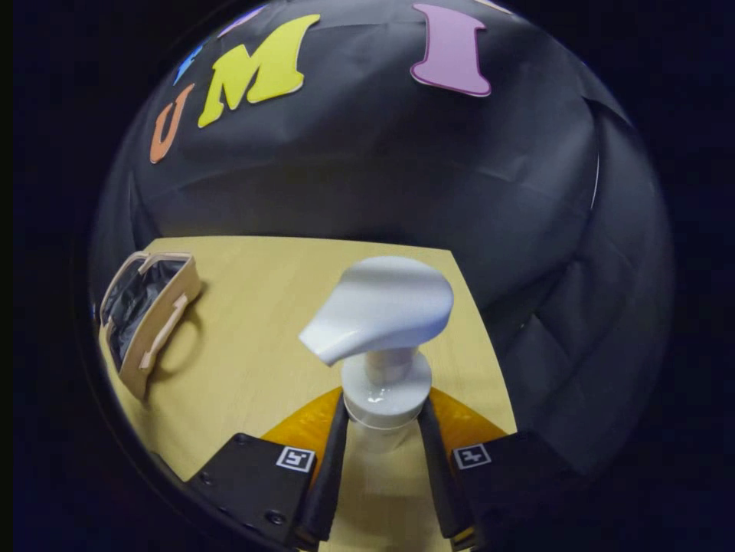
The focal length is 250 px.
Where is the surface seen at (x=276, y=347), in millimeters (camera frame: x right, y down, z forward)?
(-110, 94, 273)

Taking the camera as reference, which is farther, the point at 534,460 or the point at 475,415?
the point at 475,415

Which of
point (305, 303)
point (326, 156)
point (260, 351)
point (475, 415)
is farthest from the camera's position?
point (326, 156)

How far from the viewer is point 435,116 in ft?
1.309

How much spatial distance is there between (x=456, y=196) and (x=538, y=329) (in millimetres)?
589

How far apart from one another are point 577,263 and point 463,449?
0.783 meters

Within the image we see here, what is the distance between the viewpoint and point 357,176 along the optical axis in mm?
497

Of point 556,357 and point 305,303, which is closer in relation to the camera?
point 305,303

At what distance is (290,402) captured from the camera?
0.693 ft

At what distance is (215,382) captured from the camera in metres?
0.217

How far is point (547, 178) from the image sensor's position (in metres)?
0.457

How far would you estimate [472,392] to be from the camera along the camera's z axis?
0.231 meters

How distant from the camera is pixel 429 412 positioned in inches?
4.03

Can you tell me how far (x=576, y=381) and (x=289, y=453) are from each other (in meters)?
0.865

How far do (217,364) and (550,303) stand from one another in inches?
34.88

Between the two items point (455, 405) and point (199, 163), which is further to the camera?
point (199, 163)

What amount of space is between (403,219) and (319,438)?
1.742 ft

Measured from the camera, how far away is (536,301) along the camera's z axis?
712 millimetres

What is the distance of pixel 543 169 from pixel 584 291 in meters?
0.411

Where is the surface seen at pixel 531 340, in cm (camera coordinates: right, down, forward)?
(58.0, 24.4, 72.1)

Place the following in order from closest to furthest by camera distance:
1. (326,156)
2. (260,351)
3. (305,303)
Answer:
(260,351) → (305,303) → (326,156)

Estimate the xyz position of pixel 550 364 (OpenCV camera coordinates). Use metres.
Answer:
(0.613, 0.317, 0.621)

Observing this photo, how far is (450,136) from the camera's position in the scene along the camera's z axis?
424mm
